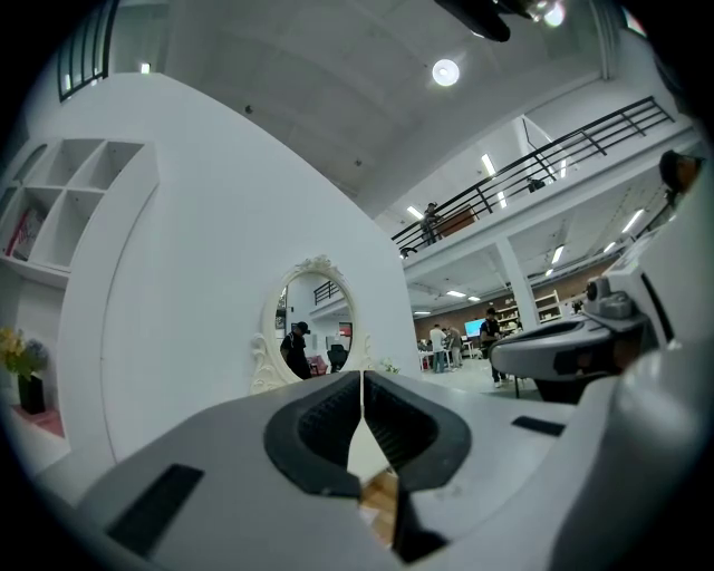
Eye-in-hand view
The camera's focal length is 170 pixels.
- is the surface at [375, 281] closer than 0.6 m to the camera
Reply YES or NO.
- NO
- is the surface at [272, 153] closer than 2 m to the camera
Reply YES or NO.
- YES
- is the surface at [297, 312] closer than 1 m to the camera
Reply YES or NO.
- YES
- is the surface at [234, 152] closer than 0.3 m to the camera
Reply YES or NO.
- NO
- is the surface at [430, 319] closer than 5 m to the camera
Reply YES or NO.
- NO
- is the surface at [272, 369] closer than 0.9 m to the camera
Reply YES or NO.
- YES
